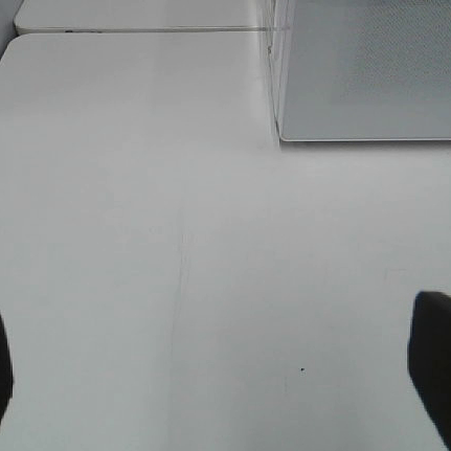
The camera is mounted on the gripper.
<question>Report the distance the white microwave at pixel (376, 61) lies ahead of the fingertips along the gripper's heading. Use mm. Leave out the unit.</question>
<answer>378</answer>
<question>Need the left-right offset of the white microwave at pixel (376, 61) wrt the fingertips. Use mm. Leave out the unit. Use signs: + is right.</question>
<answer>152</answer>
